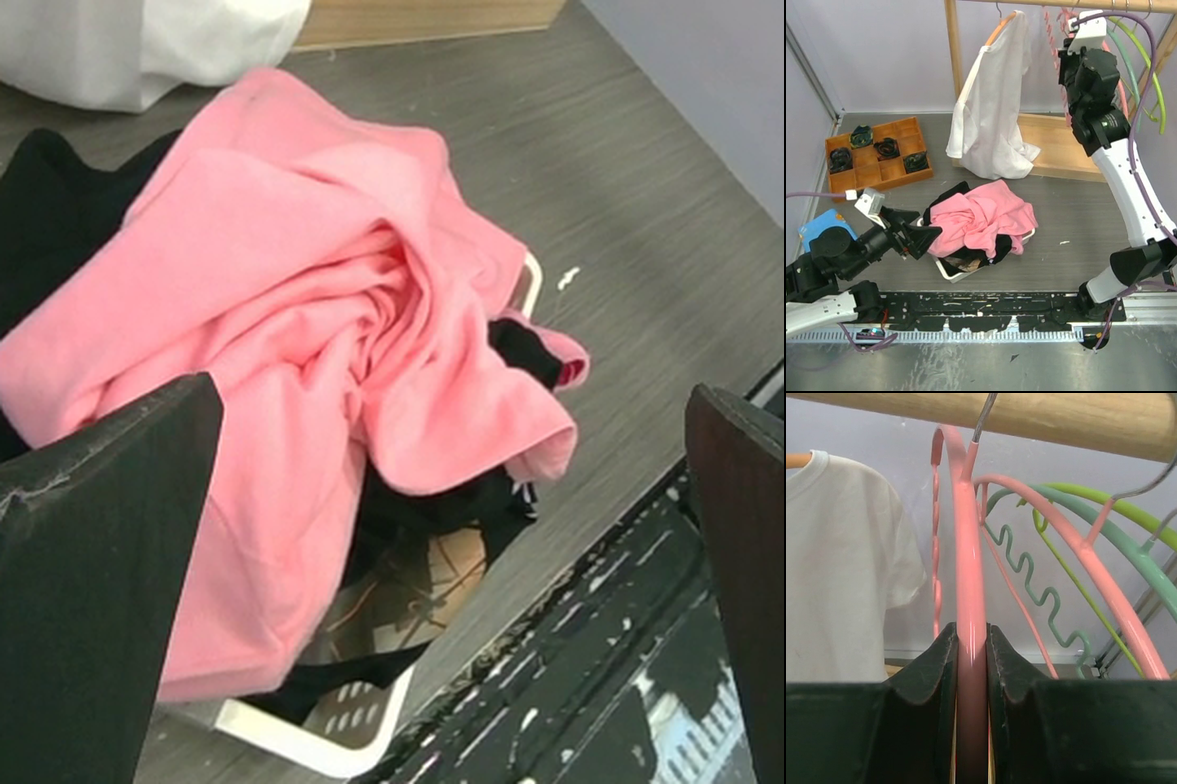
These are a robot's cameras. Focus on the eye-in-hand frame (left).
> can u tell if the white basket at pixel (x=284, y=738) is left or right of gripper
Hmm, left.
